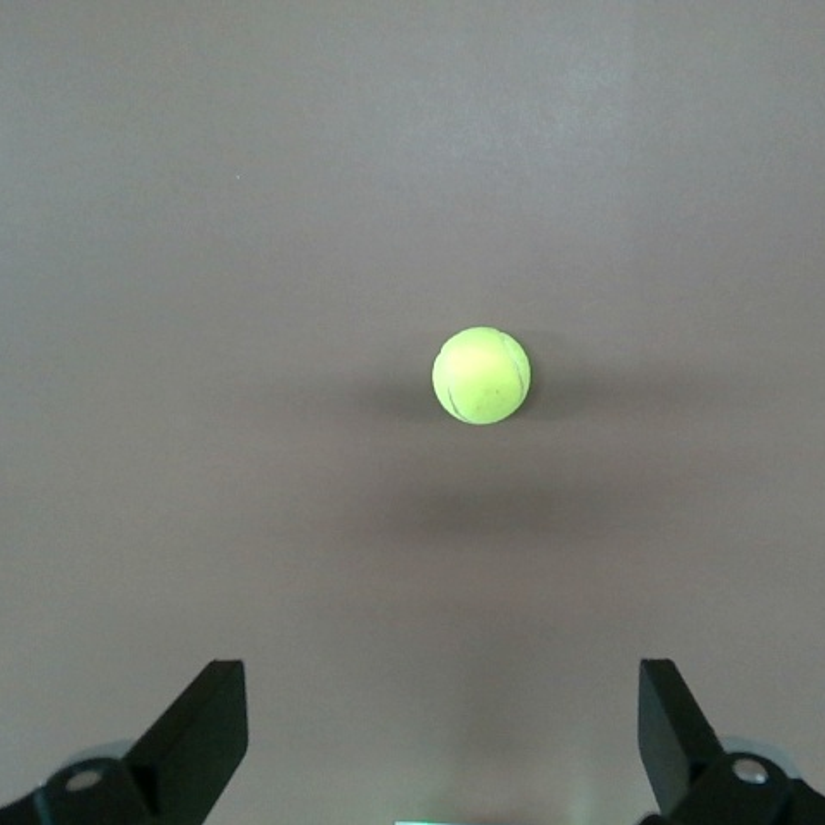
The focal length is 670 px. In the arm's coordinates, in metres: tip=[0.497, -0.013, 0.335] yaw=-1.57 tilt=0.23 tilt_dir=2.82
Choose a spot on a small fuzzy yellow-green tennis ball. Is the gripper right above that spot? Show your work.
Small fuzzy yellow-green tennis ball: pixel (479, 369)
Where the gripper would land: (503, 383)
Offset right in the picture ≈ -0.015 m
Offset up in the picture ≈ 0.010 m
Picture right, in the arm's axes = (cos(yaw), sin(yaw)) = (cos(-1.57), sin(-1.57)) = (0.001, -1.000)
Picture up, in the arm's axes = (-sin(yaw), cos(yaw)) = (1.000, 0.001)
Move = offset right · picture right + offset up · picture up = -0.015 · (0.001, -1.000) + 0.010 · (1.000, 0.001) = (0.010, 0.015) m
Goal = tip + move = (0.497, -0.013) + (0.010, 0.015) = (0.507, 0.002) m
Length of the move = √(0.010² + 0.015²) = 0.018 m
Lined up (within 0.02 m)? 0.018 < 0.02, so yes
